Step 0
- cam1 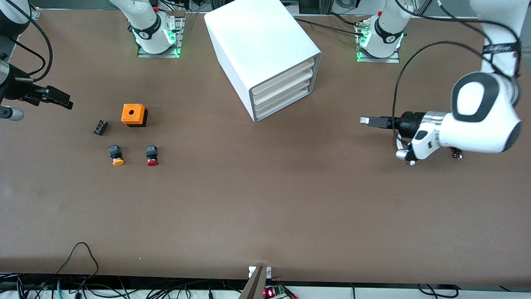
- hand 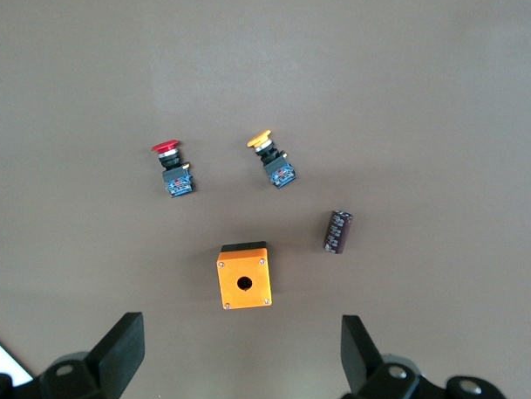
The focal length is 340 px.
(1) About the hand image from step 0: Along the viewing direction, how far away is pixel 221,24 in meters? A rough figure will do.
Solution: 0.46 m.
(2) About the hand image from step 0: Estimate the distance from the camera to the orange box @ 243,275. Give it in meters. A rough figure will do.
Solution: 0.48 m.
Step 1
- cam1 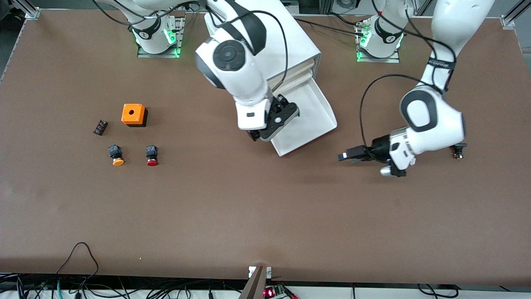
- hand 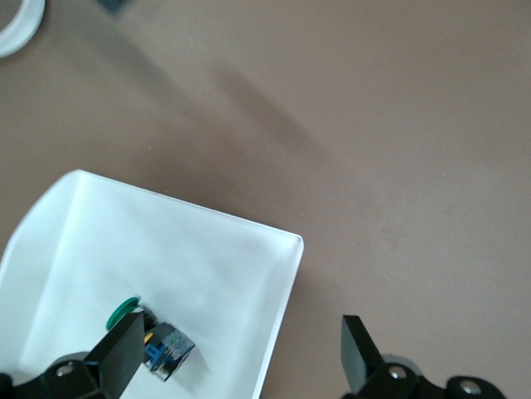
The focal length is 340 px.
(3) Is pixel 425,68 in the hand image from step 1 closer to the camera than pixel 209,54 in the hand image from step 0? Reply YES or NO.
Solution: YES.
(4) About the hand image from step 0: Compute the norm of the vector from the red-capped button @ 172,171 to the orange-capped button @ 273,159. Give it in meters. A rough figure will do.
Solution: 0.15 m.
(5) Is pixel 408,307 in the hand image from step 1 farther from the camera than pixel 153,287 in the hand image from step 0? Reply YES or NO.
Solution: NO.
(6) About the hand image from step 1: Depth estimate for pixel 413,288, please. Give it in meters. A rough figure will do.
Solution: 0.37 m.
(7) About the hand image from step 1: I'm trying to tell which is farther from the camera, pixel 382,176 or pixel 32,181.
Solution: Pixel 32,181.
